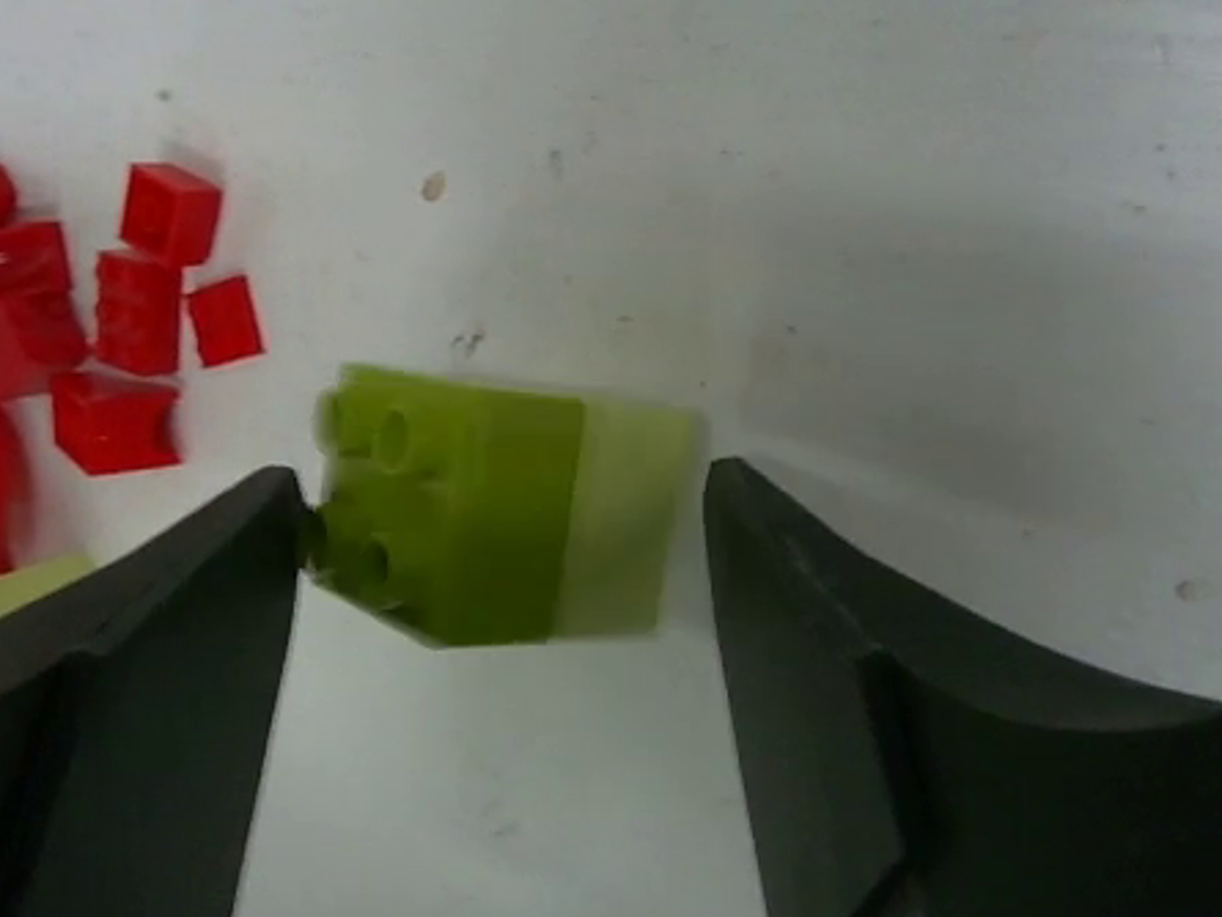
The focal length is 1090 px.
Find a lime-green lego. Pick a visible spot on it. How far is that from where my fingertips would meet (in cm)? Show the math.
Where the fingertips would meet: pixel (502, 486), depth: about 14.9 cm
Lime-green lego: pixel (490, 514), depth: about 13.0 cm
Forward = object depth - fingertip depth = 13.0 - 14.9 = -1.9 cm
Right of the fingertips: about -0.1 cm
Down from the fingertips: about 0.1 cm
Straight-line distance = sqrt(forward^2 + right^2 + down^2) = sqrt((-1.9)^2 + (-0.1)^2 + 0.1^2) = 1.9 cm
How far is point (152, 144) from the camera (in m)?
0.22
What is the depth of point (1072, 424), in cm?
13.5
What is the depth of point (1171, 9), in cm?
12.4
